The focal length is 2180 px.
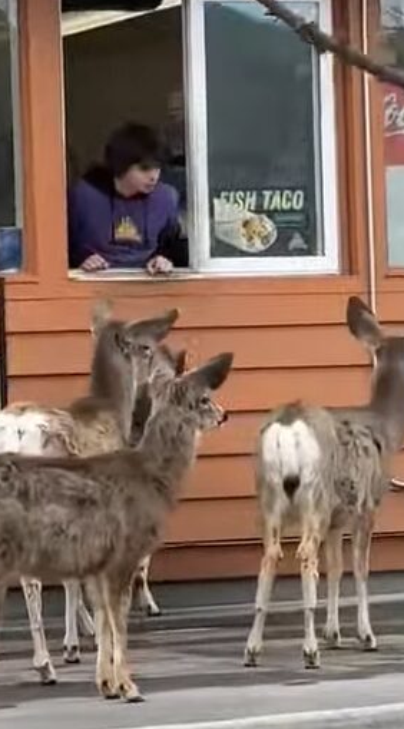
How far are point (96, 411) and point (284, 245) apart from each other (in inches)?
74.5

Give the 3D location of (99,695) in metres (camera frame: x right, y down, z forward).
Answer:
(-0.45, 1.46, 9.58)

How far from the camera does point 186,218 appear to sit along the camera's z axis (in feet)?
40.8

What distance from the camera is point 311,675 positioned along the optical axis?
10.1m

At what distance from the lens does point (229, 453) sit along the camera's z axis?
12.3 m

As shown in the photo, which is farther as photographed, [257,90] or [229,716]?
[257,90]

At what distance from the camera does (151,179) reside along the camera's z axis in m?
12.2

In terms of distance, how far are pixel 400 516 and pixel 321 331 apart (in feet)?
3.81

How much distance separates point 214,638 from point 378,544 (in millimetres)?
1358

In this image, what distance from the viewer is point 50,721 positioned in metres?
8.82

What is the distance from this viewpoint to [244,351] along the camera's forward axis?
12.3 m

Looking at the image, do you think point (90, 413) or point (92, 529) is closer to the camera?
point (92, 529)

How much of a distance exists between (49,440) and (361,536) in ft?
5.76

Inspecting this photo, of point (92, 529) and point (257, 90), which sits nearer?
point (92, 529)

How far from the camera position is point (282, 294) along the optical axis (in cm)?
1234

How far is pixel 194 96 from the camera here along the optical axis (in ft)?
40.7

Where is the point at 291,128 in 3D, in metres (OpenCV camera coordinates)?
(0.52, -1.36, 12.60)

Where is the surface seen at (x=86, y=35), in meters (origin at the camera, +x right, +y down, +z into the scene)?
(-0.65, -1.86, 12.29)

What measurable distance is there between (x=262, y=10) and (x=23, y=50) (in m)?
1.42

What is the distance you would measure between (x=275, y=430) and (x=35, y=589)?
4.61 feet

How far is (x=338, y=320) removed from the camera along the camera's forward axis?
40.9 ft
